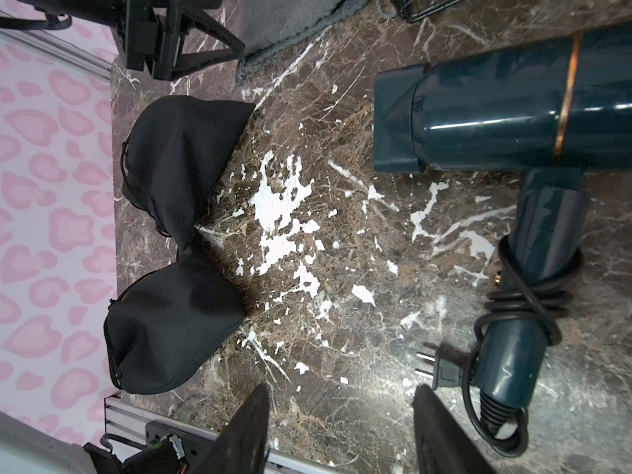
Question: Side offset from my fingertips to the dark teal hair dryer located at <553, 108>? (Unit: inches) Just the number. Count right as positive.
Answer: 4

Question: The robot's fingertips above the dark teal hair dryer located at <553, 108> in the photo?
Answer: no

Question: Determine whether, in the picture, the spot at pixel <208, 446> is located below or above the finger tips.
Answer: below

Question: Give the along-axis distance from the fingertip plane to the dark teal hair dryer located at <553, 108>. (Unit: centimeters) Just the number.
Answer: 9

